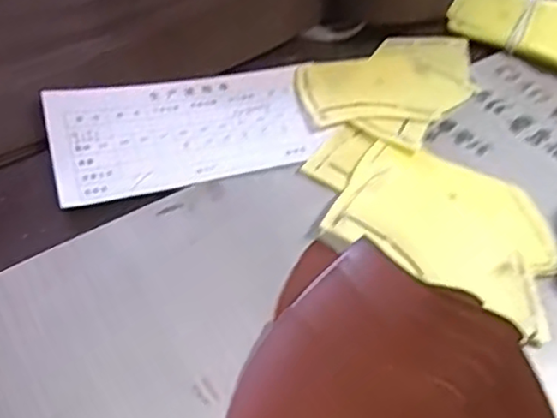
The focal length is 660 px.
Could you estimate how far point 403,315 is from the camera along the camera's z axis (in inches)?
14.63

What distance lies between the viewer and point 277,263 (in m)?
0.409

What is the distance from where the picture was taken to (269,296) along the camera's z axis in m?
0.395

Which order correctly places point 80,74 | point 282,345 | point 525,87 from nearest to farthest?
point 282,345 → point 80,74 → point 525,87

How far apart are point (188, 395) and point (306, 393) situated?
62 mm

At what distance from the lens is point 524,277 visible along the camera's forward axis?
1.389 feet

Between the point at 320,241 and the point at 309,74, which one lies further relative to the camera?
the point at 309,74

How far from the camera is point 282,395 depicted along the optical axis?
1.161 feet

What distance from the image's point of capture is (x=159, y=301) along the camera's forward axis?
38.2cm

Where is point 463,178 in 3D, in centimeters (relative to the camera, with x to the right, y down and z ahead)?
(12.4, -2.1, 46.6)

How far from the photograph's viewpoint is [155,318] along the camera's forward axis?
0.376 m

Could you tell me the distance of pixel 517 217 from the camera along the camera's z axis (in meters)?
0.448

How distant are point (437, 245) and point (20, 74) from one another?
0.319 metres

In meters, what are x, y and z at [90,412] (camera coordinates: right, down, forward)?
(-0.099, 0.107, 0.343)

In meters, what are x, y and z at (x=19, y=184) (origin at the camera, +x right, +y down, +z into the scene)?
(-0.172, -0.016, 0.421)

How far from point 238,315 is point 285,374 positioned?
0.149 ft

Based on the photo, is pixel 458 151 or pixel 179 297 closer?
pixel 179 297

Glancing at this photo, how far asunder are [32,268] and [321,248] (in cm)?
17.8

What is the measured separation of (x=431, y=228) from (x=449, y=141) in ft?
0.282

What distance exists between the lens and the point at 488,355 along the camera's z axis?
1.206 feet

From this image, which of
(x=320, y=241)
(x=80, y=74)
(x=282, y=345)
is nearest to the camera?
(x=282, y=345)

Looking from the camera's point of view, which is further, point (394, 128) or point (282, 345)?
point (394, 128)

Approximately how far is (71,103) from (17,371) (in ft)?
0.639
